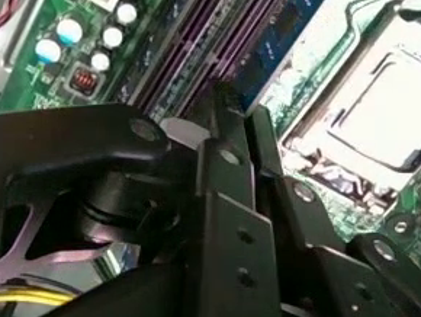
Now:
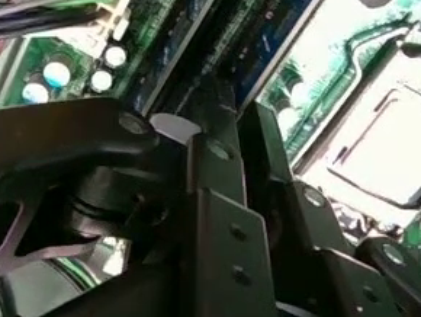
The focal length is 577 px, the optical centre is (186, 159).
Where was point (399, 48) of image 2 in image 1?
[397, 13]
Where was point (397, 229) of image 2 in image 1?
[391, 192]
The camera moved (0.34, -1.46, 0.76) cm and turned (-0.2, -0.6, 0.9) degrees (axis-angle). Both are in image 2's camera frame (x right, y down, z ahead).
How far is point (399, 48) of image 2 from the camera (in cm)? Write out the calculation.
In image 1: (397, 13)
Lens distortion: small
Without the rotation = (397, 13) rotated by (0.2, 0.6, -0.9) degrees = (402, 7)
Parallax in y = 7 − 48 = -41 px
Pixels from centre = 7 − 159 = -152 px
Depth = (focal length × move down − pixels from centre × move ahead) / parallax = (577 × (-1.46) − (-152) × 0.76) / (-41) = (-842.42 − (-115.52)) / (-41) = -726.9 / (-41) = 17.7 cm
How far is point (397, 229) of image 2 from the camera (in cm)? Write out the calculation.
In image 1: (391, 192)
Lens distortion: small
Without the rotation = (391, 192) rotated by (0.2, 0.6, -0.9) degrees = (398, 187)
Parallax in y = 187 − 229 = -42 px
Pixels from centre = 187 − 159 = 28 px
Depth = (focal length × move down − pixels from centre × move ahead) / parallax = (577 × (-1.46) − 28 × 0.76) / (-42) = (-842.42 − 21.28) / (-42) = -863.7 / (-42) = 20.6 cm
